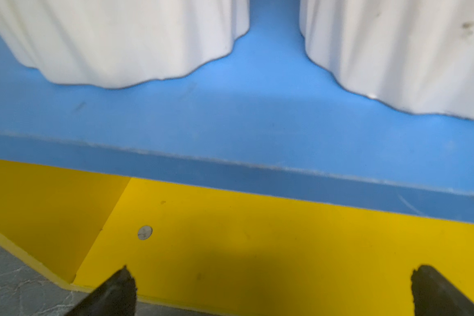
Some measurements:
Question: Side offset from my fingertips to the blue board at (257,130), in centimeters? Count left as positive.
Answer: 0.4

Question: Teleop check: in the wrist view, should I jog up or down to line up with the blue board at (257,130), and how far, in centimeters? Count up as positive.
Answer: 5.3

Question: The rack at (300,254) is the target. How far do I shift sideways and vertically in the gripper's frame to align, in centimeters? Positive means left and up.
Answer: [-1.9, -6.6]

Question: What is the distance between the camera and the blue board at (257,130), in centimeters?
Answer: 7.8

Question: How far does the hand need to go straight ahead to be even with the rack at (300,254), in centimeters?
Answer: 6.8

